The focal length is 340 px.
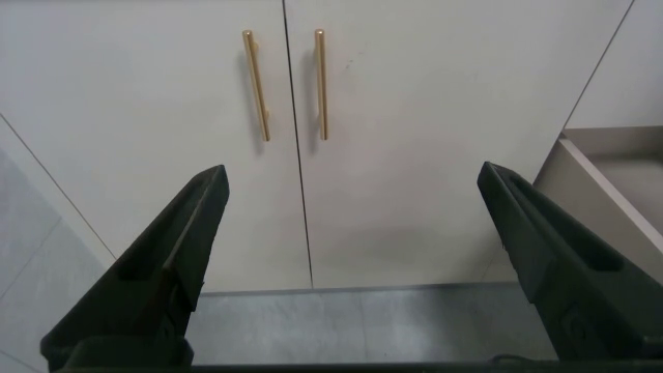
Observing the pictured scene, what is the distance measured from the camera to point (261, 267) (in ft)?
2.247

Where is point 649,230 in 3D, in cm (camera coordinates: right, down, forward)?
(42.7, 5.4, 44.9)

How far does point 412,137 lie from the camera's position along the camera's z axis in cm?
47.2

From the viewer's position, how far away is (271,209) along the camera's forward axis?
1.861 feet

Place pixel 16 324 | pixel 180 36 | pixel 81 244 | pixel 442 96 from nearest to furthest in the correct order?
pixel 180 36 → pixel 442 96 → pixel 16 324 → pixel 81 244

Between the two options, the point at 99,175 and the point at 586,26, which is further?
the point at 99,175

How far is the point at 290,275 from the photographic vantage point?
27.79 inches

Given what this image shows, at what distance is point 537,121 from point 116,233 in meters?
0.706

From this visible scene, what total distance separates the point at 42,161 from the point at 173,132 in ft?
0.685

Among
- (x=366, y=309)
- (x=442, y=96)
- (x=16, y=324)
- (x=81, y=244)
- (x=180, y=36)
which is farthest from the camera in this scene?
(x=366, y=309)

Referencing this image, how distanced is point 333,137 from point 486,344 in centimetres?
63.8

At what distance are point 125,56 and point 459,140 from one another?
17.18 inches

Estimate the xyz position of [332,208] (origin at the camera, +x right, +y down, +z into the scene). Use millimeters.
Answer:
(3, 31, 569)

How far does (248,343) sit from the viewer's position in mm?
773

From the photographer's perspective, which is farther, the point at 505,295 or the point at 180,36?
the point at 505,295

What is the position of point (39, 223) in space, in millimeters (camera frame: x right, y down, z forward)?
(-458, 52, 528)

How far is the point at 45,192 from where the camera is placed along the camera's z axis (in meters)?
0.522

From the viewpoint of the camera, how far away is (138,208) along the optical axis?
562 millimetres

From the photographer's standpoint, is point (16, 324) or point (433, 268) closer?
point (16, 324)

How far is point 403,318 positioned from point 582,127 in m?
0.550

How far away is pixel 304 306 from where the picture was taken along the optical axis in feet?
2.702

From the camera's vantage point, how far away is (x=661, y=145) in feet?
1.746

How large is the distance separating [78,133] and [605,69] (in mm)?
691
